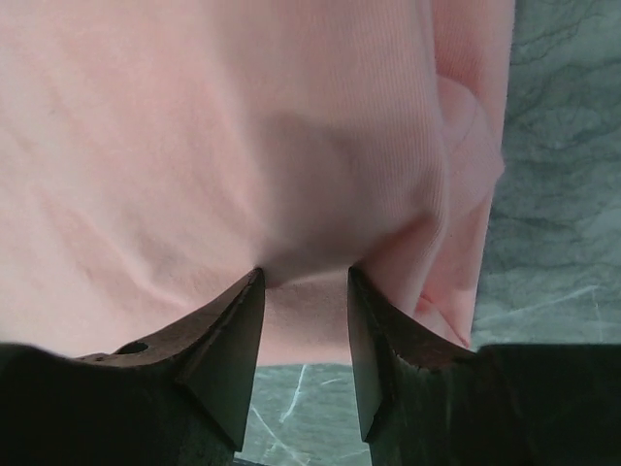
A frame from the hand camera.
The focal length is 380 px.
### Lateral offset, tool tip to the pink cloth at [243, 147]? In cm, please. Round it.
2 centimeters left.

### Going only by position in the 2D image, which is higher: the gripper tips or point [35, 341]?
The gripper tips are higher in the 2D image.

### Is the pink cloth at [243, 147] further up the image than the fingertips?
Yes.

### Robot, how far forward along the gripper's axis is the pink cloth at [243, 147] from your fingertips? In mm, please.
Something like 13 millimeters.

